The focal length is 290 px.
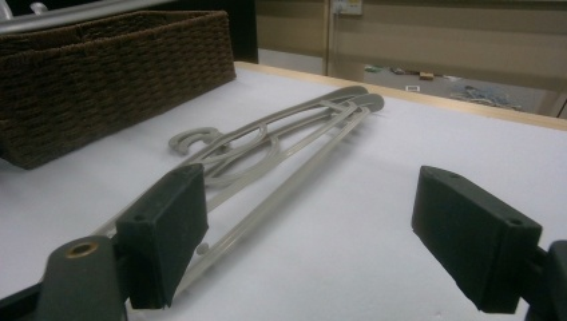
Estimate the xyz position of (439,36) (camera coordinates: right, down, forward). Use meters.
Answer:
(0.852, -0.672, 1.573)

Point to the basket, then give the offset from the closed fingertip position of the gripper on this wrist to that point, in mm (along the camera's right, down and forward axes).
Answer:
(114,74), offset (-237, -123, 279)

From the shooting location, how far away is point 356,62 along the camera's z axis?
1849 millimetres

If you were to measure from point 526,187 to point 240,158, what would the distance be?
0.298 meters

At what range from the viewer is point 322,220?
0.861 feet

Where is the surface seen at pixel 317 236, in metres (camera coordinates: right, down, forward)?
(0.029, 0.065, 0.248)

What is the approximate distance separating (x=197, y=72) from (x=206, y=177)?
0.859 ft

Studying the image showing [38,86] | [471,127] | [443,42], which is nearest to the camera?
[38,86]

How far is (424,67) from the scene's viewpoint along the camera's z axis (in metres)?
1.709

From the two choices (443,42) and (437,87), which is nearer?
(443,42)

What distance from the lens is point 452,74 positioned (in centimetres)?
165.5

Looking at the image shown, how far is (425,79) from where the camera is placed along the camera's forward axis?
2.227 m

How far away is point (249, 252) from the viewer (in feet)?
0.778

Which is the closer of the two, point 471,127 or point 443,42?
point 471,127

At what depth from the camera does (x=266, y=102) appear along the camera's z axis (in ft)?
1.577

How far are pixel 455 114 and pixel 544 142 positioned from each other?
0.106m

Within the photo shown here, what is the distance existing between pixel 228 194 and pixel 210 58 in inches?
12.81

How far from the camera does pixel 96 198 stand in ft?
0.981
